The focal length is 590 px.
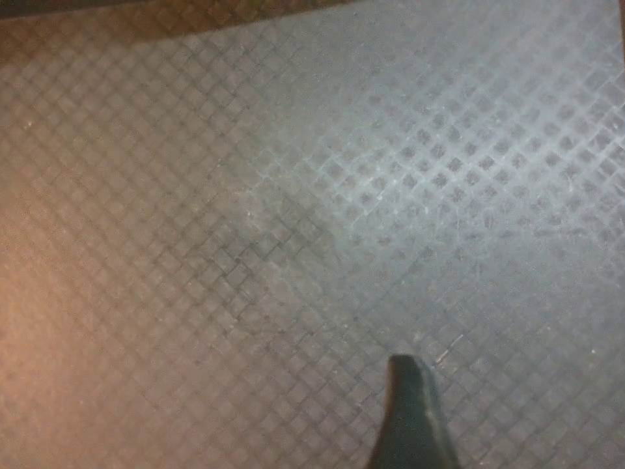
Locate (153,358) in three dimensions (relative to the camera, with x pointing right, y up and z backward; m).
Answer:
(-0.079, -0.062, -0.296)

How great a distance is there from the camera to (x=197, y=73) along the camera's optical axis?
0.311m

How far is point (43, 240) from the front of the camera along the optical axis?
0.313 metres

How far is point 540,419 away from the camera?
0.261 meters

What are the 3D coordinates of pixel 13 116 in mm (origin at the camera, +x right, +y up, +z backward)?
(-161, 63, -325)

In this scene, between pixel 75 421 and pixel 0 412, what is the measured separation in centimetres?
4.1

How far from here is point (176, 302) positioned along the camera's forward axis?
0.977 feet

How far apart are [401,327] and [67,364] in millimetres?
170

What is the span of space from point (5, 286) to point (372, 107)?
21.2cm

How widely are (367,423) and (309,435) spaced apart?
28 millimetres

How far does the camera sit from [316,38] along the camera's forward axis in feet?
0.992

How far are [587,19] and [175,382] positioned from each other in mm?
263

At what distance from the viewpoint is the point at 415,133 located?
0.288m

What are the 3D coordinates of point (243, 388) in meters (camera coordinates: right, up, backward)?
(-0.034, -0.075, -0.286)

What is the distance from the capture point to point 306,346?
284mm

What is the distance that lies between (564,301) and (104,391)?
8.90 inches

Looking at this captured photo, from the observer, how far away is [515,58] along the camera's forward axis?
11.16 inches

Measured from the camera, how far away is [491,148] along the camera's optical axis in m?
0.280
